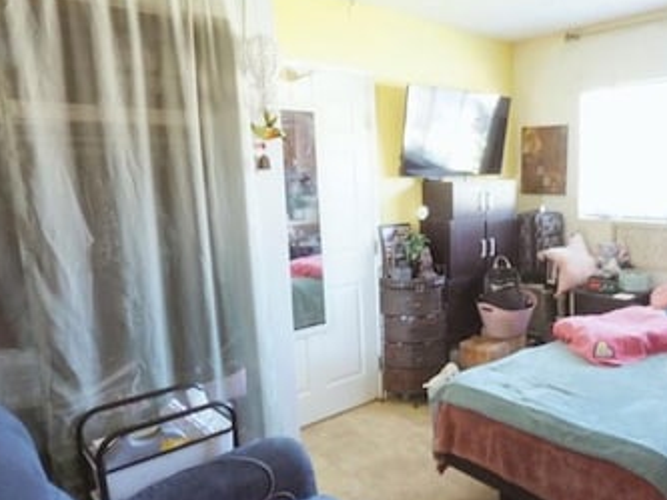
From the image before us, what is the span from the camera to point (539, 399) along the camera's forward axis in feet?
6.58

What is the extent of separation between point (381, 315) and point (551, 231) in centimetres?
150

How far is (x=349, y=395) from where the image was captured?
3.64 m

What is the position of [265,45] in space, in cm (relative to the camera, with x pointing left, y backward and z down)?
(24, -227, -82)

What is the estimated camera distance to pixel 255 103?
2.30 meters

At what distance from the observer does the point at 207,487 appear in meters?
1.75

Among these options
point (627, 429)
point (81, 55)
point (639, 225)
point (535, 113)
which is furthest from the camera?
point (535, 113)

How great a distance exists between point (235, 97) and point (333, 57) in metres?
1.34

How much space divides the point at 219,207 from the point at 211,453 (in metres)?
0.93

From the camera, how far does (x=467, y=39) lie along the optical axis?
4000 mm

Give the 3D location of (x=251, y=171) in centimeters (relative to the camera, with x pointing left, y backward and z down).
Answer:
(30, -228, -32)

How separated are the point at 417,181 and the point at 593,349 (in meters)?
1.88

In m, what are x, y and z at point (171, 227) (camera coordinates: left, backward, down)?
(0.57, -2.15, -0.08)

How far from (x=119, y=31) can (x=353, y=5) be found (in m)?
1.81

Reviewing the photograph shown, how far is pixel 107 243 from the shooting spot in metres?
2.04

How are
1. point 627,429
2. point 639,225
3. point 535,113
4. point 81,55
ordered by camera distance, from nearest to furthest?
point 627,429
point 81,55
point 639,225
point 535,113

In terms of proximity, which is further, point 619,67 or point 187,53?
point 619,67

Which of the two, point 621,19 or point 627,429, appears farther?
point 621,19

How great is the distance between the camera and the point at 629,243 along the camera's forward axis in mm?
3539

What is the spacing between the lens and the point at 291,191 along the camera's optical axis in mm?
3314

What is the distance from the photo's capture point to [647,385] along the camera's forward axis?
204cm

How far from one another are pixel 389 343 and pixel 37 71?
8.08 ft

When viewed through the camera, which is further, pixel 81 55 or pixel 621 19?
pixel 621 19
